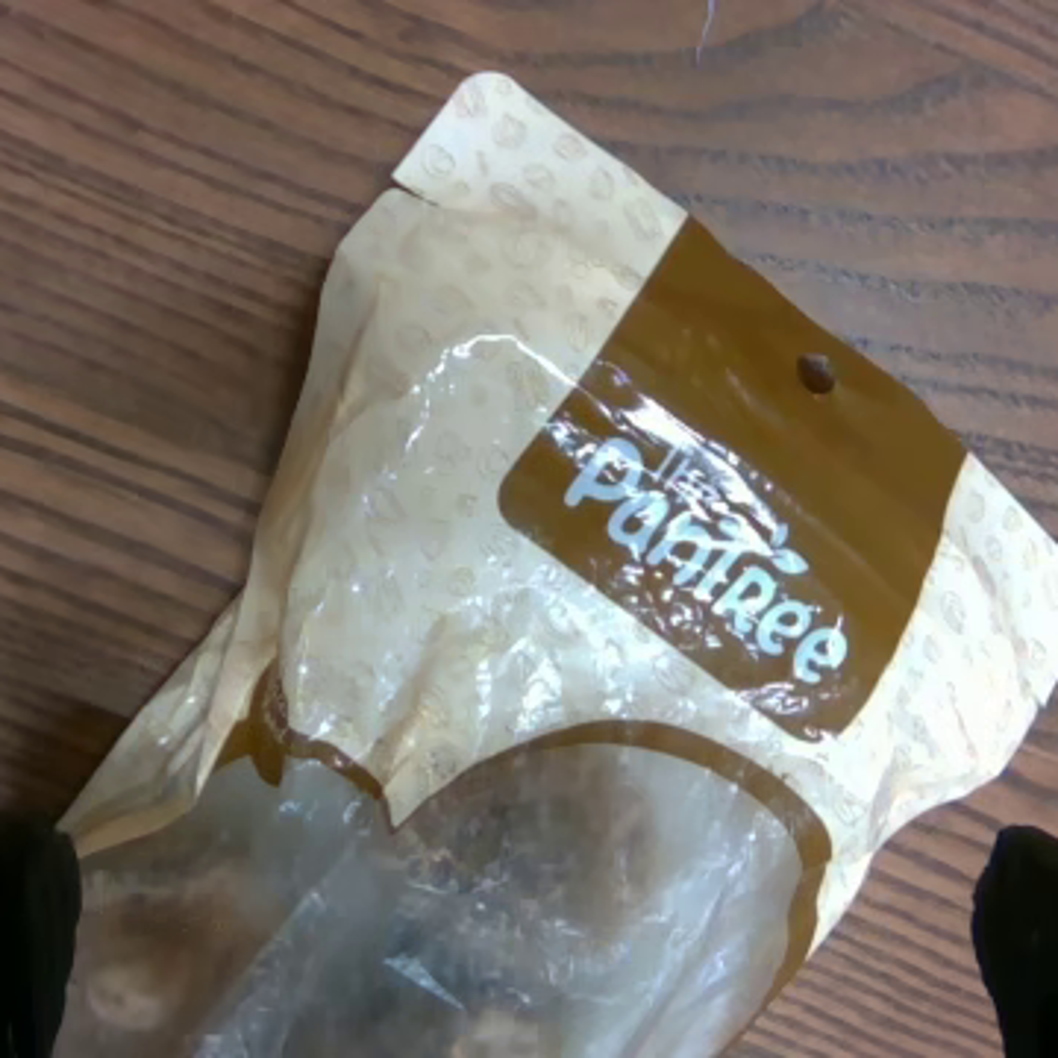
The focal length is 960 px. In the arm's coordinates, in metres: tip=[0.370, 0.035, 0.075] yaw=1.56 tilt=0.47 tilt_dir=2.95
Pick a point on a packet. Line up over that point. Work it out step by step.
Packet: pixel (653, 621)
Spot straight below the gripper: (480, 749)
Offset right in the image ≈ 0.028 m
Offset up in the image ≈ 0.019 m
Image right, in the arm's axes = (cos(yaw), sin(yaw)) = (cos(1.56), sin(1.56)) = (0.011, 1.000)
Image up, in the arm's axes = (-sin(yaw), cos(yaw)) = (-1.000, 0.011)
Move = offset right * image right + offset up * image up = 0.028 * (0.011, 1.000) + 0.019 * (-1.000, 0.011) = (-0.019, 0.028) m
Target = tip + move = (0.370, 0.035) + (-0.019, 0.028) = (0.351, 0.063) m
Distance to move = sqrt((-0.019)^2 + 0.028^2) = 0.034 m
Lined up to begin with (within 0.02 m)? 0.034 >= 0.02, so no
